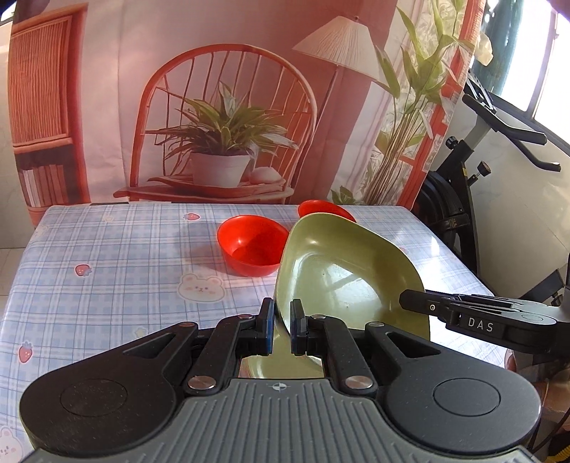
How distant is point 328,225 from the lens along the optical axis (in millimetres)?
228

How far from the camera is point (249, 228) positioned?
44.3 centimetres

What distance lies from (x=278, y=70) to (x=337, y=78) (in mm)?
146

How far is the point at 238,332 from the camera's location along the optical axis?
92 mm

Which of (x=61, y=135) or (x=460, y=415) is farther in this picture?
(x=61, y=135)

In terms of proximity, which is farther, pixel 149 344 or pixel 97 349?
pixel 97 349

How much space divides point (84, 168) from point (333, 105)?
59.8 centimetres

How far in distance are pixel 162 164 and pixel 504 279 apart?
134.0 centimetres

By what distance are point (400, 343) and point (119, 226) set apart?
47.2 cm

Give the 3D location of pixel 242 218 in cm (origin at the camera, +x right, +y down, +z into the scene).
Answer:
(-6.0, -3.5, 43.2)

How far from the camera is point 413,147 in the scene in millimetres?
741

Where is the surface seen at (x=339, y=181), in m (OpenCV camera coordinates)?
(0.178, -0.173, 0.760)

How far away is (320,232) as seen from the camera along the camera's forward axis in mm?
225

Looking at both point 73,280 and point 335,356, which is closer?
point 335,356

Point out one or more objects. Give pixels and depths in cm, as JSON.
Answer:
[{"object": "blue checked cloth", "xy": [107, 256], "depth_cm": 35.8}, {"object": "red bowl", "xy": [253, 249], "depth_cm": 44.8}, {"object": "exercise bike", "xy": [481, 171], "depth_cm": 72.1}, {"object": "printed backdrop", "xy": [214, 107], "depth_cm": 49.4}, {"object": "green plate", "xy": [342, 274], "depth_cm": 22.4}]

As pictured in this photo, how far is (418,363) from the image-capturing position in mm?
62

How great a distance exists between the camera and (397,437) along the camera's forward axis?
0.128ft

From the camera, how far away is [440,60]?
53.7cm
